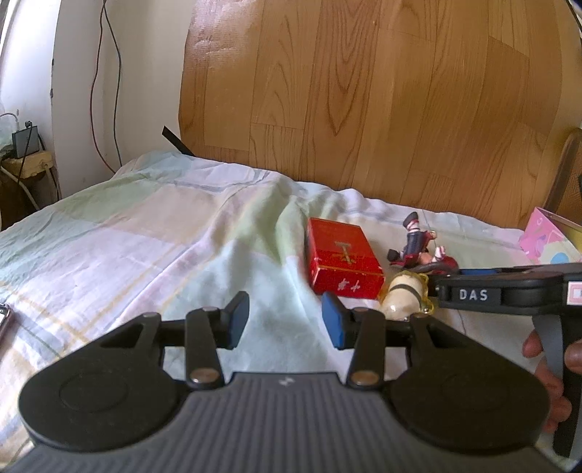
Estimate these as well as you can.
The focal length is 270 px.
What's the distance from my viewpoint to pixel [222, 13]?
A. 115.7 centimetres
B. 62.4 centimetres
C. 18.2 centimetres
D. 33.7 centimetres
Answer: D. 33.7 centimetres
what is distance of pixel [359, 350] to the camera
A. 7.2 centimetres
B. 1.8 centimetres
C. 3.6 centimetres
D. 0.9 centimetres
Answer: A. 7.2 centimetres
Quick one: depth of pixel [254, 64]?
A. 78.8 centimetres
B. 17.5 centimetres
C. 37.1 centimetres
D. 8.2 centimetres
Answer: C. 37.1 centimetres
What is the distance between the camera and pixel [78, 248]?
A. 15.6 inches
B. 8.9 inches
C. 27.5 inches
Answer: B. 8.9 inches
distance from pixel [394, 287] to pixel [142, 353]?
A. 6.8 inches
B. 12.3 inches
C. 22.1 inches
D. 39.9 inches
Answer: A. 6.8 inches
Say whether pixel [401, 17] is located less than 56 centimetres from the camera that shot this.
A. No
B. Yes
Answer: B. Yes
